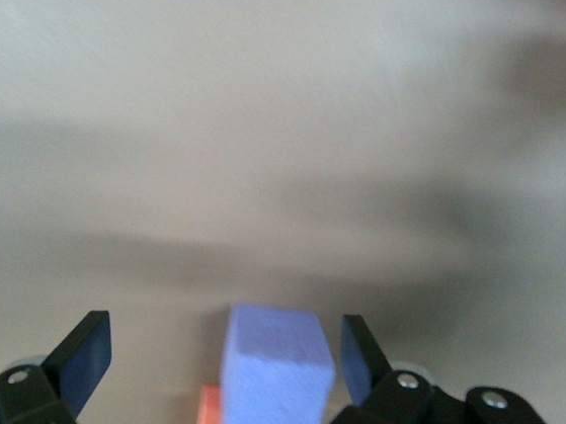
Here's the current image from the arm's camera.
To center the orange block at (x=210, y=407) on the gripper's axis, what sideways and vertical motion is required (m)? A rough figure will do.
The alignment correction needed for the orange block at (x=210, y=407) in gripper coordinates is 0.02 metres to the left and 0.11 metres down.
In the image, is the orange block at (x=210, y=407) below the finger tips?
Yes.
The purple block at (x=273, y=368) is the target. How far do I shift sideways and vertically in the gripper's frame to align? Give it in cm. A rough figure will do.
You'd move 2 centimetres to the right and 4 centimetres down.
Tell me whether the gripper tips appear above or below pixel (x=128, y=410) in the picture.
In the picture, the gripper tips are above pixel (x=128, y=410).
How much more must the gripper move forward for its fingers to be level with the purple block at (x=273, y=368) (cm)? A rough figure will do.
Still 4 centimetres.
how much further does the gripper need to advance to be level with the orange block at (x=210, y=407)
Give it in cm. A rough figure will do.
It's 10 centimetres.
